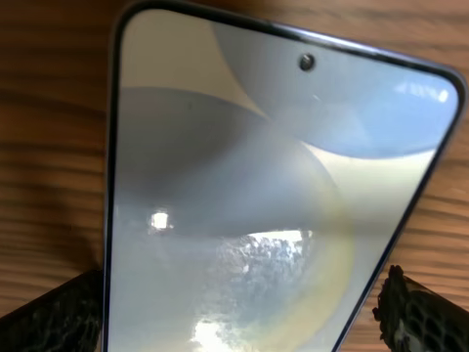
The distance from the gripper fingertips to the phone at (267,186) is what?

0.035 meters

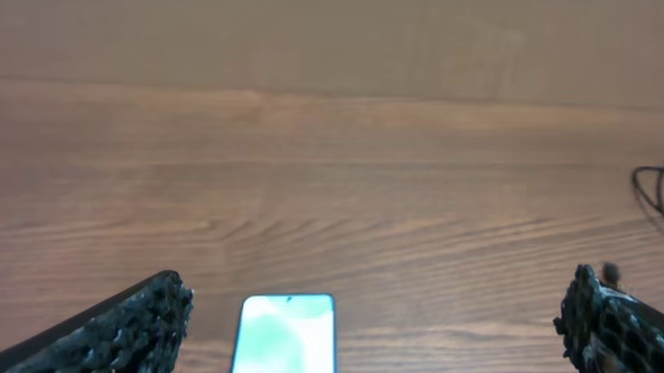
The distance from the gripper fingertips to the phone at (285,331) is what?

0.251 meters

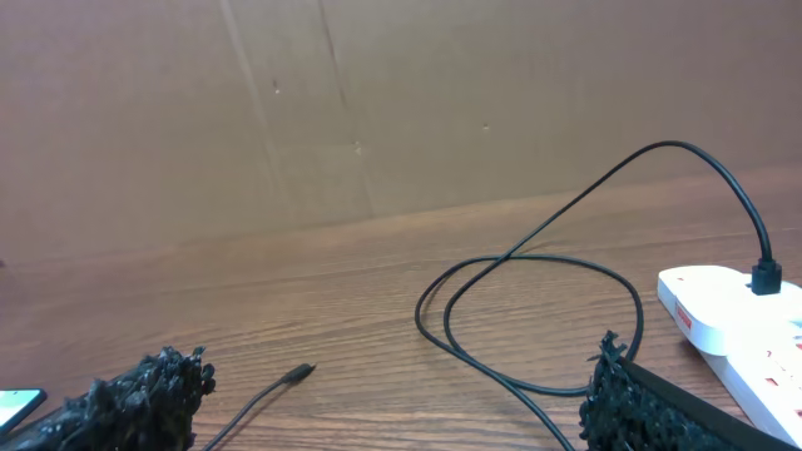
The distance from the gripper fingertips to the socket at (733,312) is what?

0.272 meters

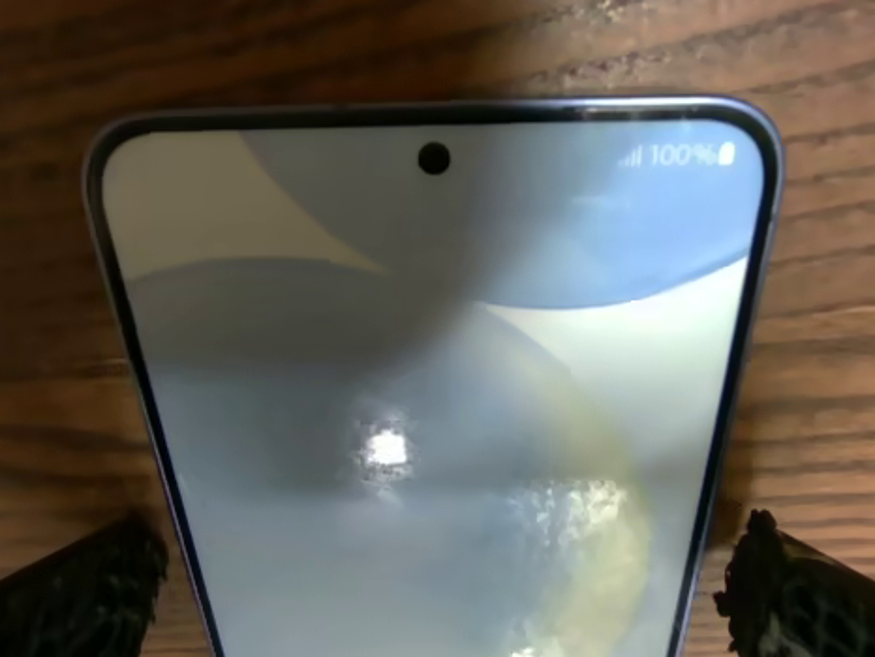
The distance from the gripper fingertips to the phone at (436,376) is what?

0.034 meters

